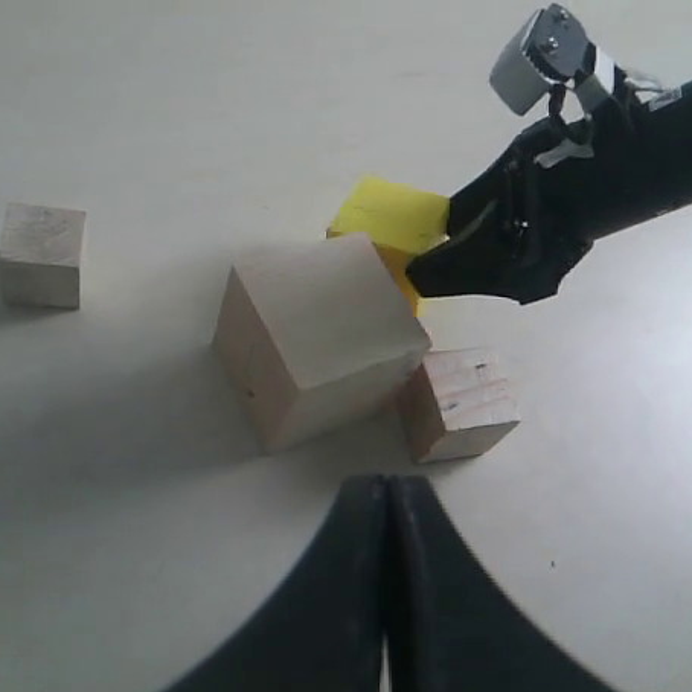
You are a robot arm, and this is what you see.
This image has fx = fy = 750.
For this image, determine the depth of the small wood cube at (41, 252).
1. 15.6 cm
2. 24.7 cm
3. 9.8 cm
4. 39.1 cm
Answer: 4
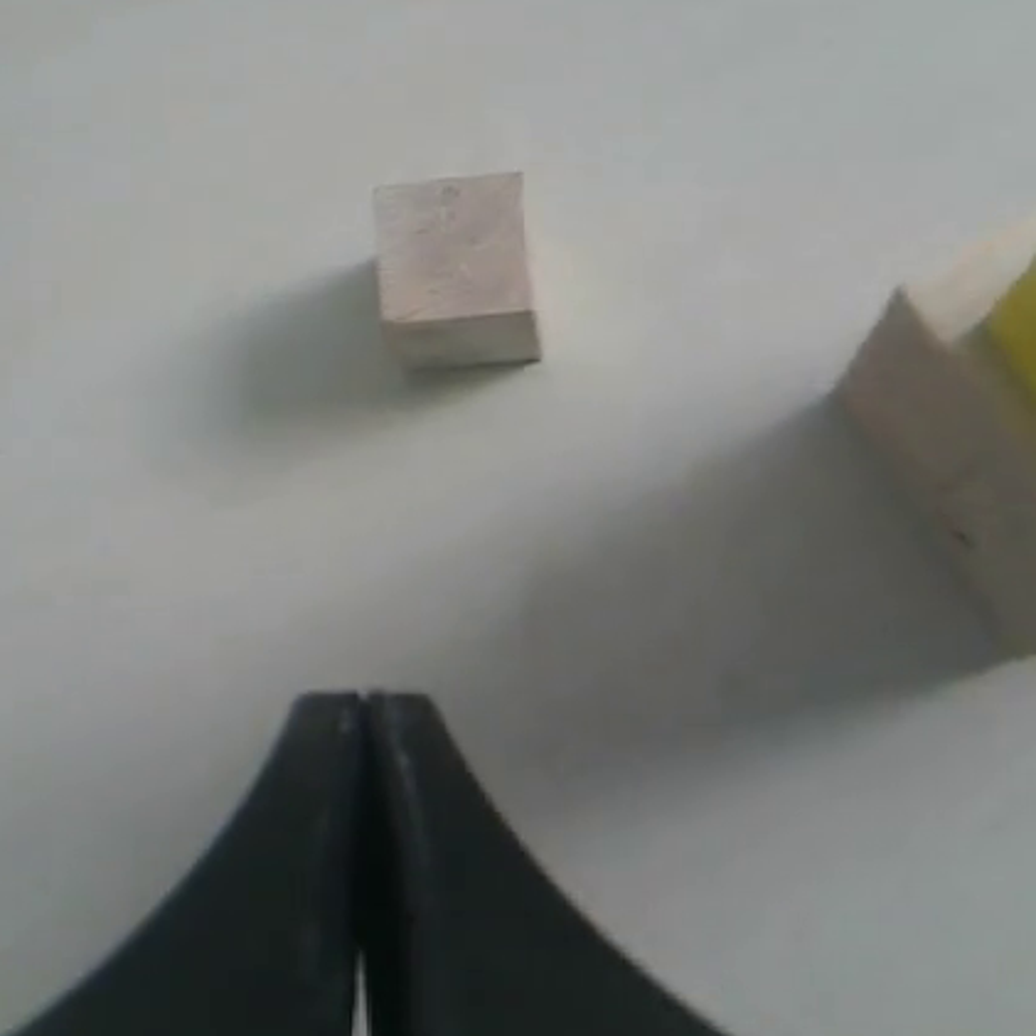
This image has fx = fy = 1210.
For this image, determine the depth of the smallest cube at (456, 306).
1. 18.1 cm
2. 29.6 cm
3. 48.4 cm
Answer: 2
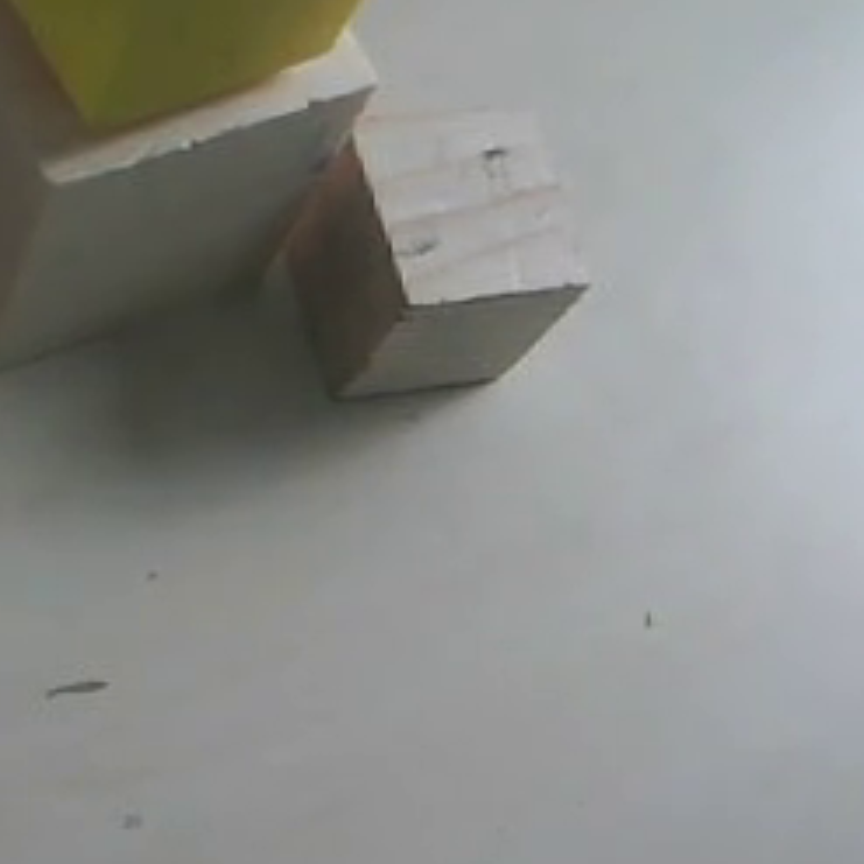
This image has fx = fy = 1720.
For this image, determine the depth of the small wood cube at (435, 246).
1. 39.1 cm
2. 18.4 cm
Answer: 1
